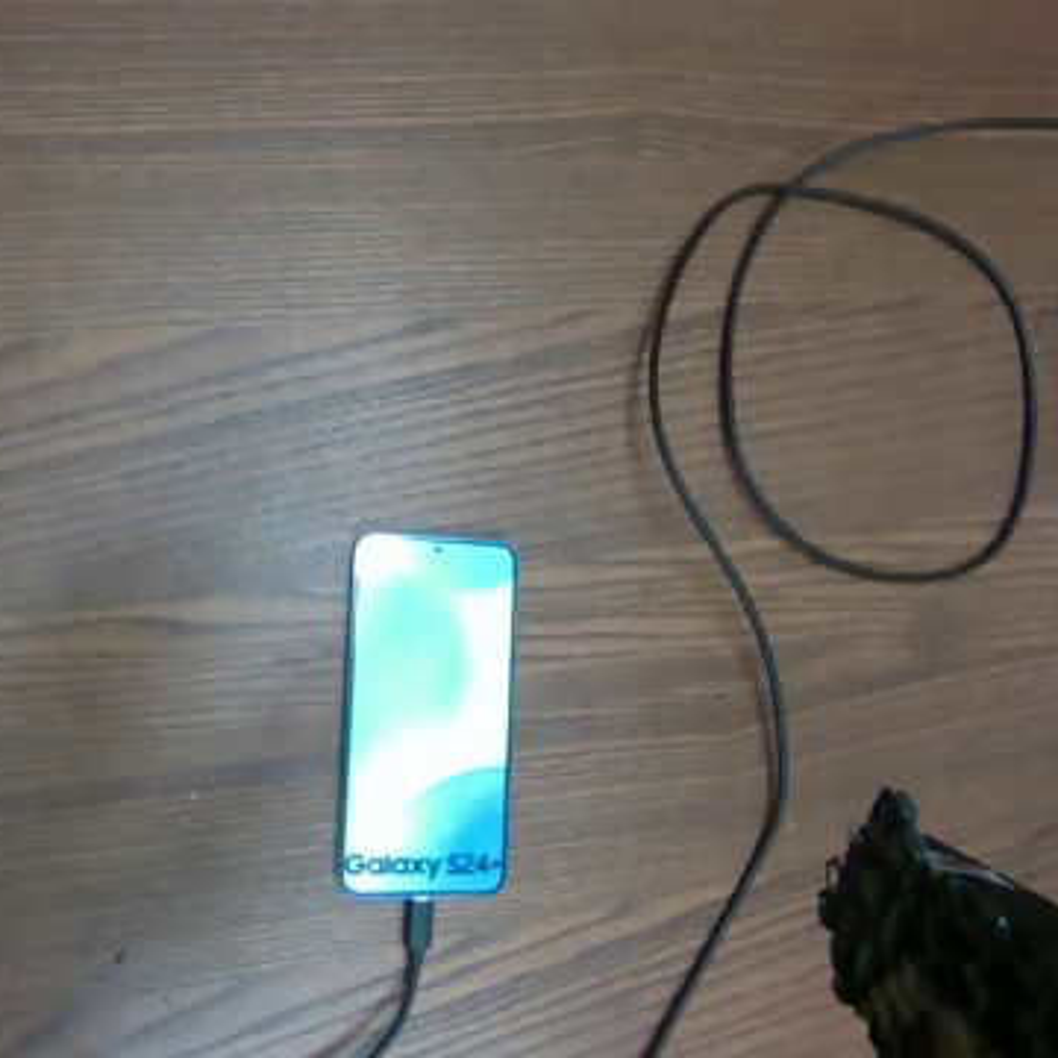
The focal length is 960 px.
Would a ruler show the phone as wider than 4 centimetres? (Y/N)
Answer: Y
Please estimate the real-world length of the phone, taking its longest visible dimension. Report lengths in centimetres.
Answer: 15.7
